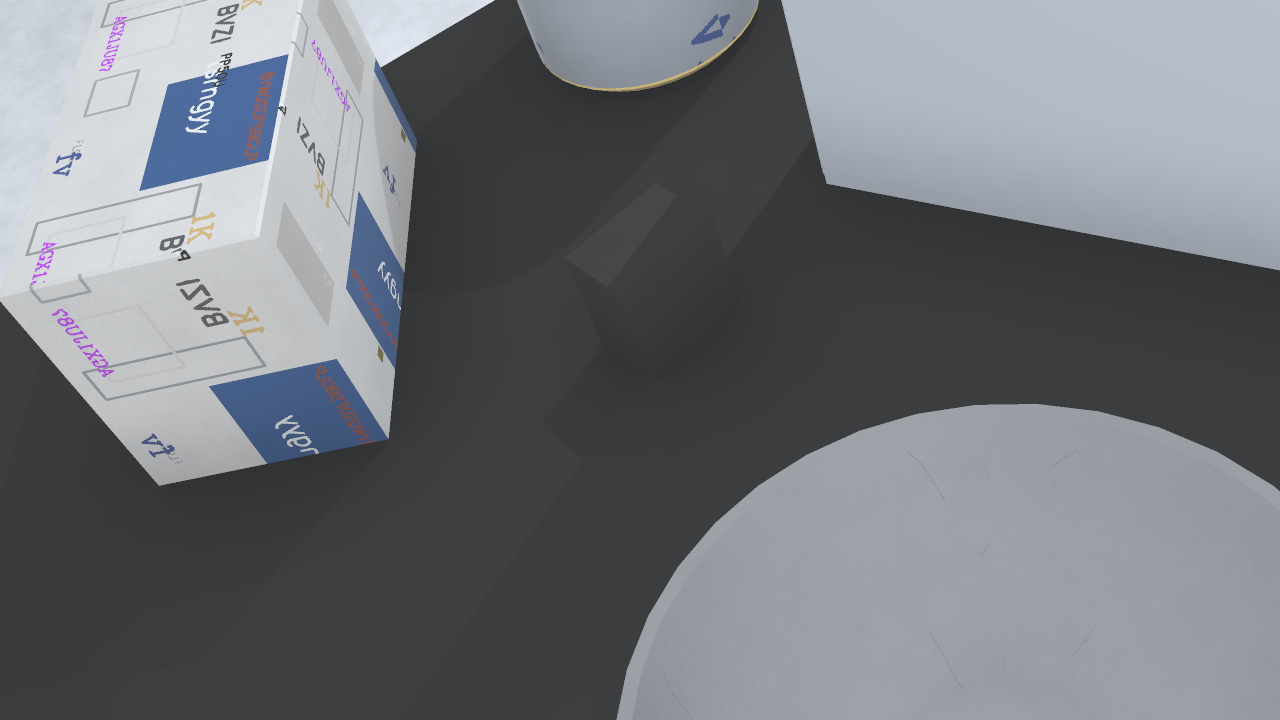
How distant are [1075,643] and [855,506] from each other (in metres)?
0.052

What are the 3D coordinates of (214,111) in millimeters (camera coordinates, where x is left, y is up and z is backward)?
(107, 62, -382)

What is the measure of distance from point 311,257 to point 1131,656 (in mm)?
210

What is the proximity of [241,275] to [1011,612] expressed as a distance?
0.188 m

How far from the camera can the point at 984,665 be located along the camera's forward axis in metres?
0.312

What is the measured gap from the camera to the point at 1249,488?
0.914 feet

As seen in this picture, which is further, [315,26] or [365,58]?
[365,58]

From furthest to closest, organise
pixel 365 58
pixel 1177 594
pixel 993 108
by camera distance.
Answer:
pixel 365 58
pixel 993 108
pixel 1177 594

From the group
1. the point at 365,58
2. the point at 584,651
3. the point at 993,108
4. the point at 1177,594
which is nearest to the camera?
the point at 1177,594

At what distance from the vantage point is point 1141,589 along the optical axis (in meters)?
0.302

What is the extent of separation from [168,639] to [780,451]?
0.522 feet

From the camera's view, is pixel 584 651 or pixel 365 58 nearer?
pixel 584 651

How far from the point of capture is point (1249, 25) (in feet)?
1.028

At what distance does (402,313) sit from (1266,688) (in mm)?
249

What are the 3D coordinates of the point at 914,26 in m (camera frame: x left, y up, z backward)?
(-0.065, 0.079, -0.360)

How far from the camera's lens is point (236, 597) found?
382mm

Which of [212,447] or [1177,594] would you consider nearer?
[1177,594]

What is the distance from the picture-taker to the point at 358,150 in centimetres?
42.5

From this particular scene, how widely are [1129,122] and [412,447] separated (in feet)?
0.639

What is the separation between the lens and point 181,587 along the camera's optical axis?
15.32 inches

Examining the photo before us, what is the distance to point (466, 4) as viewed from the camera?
1725 mm

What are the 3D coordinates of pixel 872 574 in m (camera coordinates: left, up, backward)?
(-0.048, -0.045, -0.317)

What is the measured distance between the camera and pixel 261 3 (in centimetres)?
40.9
